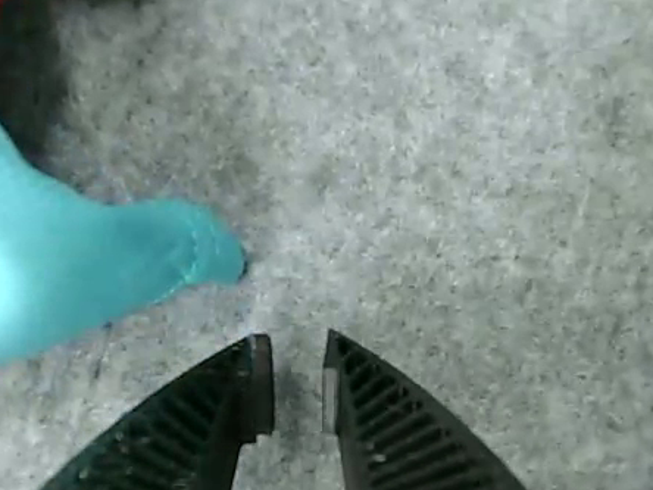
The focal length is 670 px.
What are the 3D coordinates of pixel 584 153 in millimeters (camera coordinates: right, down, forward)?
(47, -17, 125)

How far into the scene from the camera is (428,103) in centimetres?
12.5

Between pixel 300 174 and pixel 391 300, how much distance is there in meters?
0.030

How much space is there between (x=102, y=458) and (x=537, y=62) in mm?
99

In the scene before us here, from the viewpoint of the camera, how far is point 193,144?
12.6 centimetres

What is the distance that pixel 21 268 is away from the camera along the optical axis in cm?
8.8

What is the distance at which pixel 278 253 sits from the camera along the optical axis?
127mm

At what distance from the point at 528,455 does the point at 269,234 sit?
0.064 metres

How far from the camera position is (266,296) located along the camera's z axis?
127 millimetres

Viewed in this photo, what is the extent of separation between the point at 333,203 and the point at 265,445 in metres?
0.048

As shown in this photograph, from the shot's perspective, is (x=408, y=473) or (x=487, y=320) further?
(x=487, y=320)

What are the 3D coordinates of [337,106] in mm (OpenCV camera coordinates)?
(2, -26, 125)

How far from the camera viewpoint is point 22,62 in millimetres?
126

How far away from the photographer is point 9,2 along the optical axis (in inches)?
4.94

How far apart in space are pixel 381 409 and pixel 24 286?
56mm

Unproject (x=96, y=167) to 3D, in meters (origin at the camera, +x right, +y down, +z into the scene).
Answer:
(-0.044, -0.015, 0.126)

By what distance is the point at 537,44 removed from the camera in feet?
0.408

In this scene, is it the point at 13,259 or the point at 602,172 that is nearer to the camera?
the point at 13,259

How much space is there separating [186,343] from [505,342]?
0.199 ft

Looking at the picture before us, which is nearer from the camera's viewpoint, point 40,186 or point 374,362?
point 40,186

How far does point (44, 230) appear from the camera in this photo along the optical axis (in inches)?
3.42
